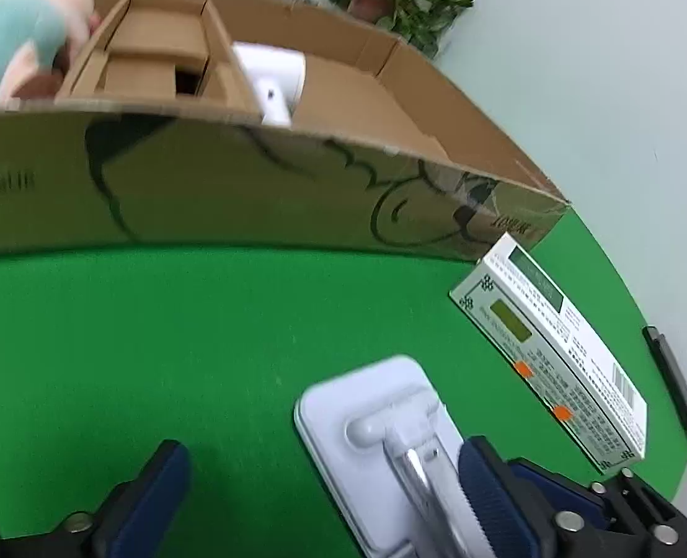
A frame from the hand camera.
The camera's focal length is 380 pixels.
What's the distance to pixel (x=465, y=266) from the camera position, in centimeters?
26.8

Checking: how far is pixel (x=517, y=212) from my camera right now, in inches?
9.4

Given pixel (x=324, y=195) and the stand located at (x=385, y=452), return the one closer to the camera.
stand located at (x=385, y=452)

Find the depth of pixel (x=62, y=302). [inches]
4.9

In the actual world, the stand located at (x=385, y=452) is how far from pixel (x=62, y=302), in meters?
0.143

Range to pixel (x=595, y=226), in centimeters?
58.4

